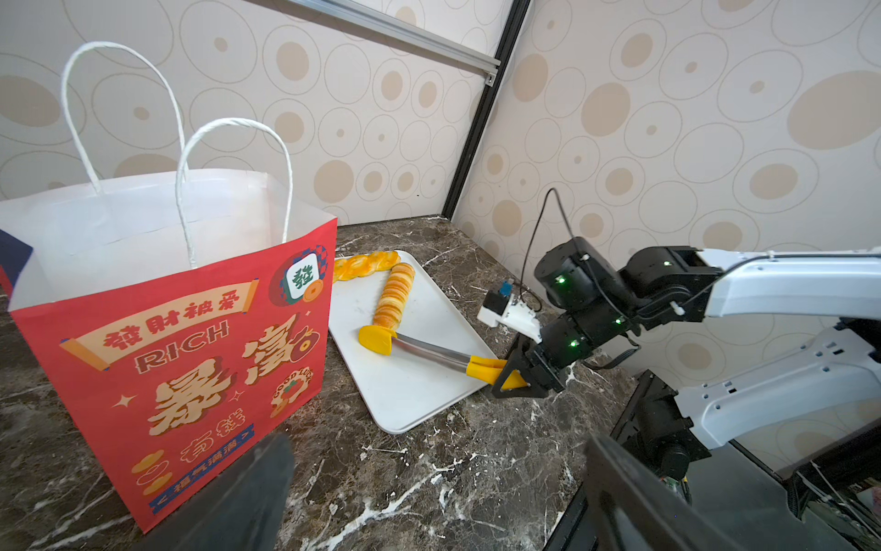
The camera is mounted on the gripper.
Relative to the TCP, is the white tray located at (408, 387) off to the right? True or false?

False.

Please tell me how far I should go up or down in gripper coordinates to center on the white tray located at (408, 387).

Down: 292 mm.

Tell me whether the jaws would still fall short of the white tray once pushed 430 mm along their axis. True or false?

False.

